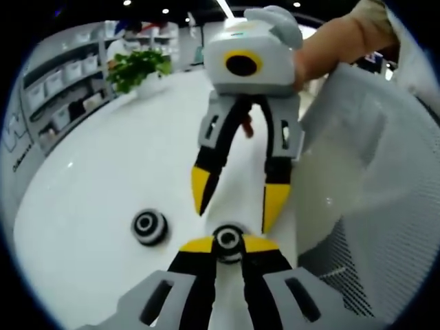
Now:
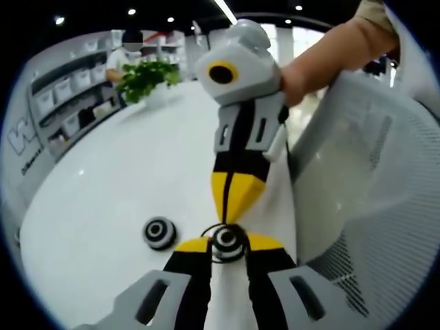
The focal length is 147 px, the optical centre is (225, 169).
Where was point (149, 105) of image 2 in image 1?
[140, 96]
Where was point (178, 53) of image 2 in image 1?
[171, 44]
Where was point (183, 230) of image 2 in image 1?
[174, 224]
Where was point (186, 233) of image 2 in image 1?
[178, 227]
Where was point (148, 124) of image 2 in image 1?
[138, 114]
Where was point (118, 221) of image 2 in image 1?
[107, 214]
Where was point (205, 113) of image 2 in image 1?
[196, 104]
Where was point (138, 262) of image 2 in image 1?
[129, 257]
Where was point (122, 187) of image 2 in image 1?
[111, 179]
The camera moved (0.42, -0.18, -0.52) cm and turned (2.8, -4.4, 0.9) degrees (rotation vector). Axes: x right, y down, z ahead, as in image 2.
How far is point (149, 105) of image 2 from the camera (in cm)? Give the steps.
In image 1: (140, 96)
Lens distortion: too large to triangulate
Depth ≈ 66.4 cm
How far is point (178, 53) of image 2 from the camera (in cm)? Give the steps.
In image 1: (171, 44)
Lens distortion: too large to triangulate
Depth ≈ 291.9 cm
